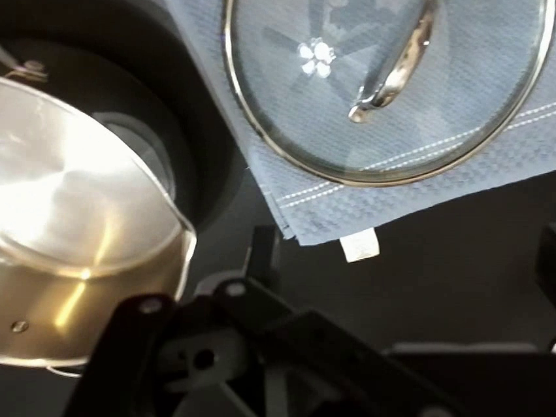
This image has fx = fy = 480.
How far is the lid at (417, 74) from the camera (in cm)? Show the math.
Physical size ≈ 24.7 cm
Edge pixels: (230, 74), (538, 74)
Size in the image = 538 − 230 = 308 px
Depth = focal length × physical size ÷ size in the image = 480 × 24.7 ÷ 308 = 38.5 cm
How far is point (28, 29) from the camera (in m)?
0.365
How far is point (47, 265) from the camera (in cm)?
48.1
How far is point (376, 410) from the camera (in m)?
0.071
